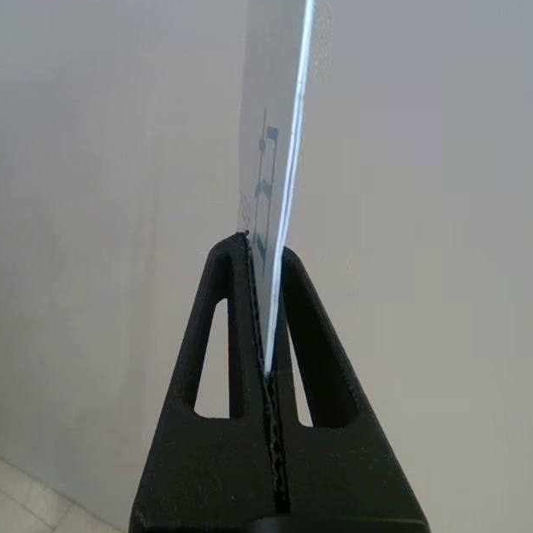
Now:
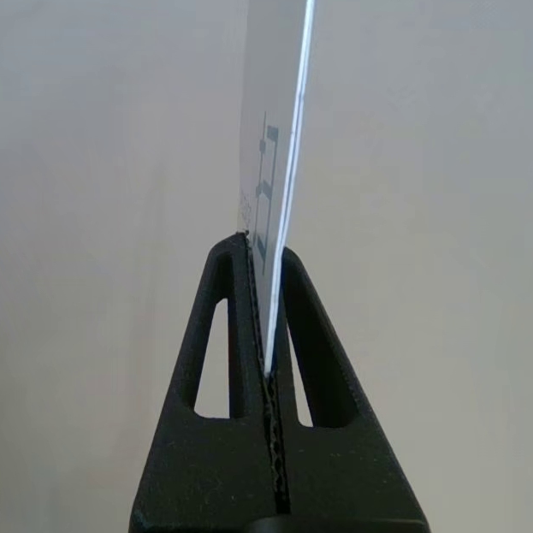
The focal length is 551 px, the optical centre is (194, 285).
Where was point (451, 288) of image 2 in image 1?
[488, 211]
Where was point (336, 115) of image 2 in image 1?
[382, 16]
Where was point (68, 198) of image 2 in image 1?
[92, 111]
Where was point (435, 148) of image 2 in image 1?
[486, 54]
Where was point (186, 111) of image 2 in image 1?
[220, 13]
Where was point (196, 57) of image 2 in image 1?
out of view
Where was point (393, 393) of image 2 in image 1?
[417, 323]
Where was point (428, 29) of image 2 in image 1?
out of view
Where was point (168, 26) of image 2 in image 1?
out of view
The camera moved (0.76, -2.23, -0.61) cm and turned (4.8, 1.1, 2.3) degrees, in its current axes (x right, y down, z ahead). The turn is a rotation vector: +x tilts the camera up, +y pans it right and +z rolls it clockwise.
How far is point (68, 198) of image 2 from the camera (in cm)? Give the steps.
In image 1: (92, 111)
Lens distortion: small
Corrected for the turn = (92, 111) rotated by (-4.8, -1.1, -2.3) degrees = (78, 164)
Parallax in y = 164 − 198 = -34 px
Pixels from centre = 164 − 285 = -121 px
Depth = (focal length × move down − pixels from centre × move ahead) / parallax = (551 × (-2.23) − (-121) × (-0.61)) / (-34) = (-1228.73 − 73.81) / (-34) = -1302.54 / (-34) = 38.3 cm
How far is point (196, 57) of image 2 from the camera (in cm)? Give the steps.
In image 1: out of view, so can't triangulate
Estimated depth ≈ 28.3 cm
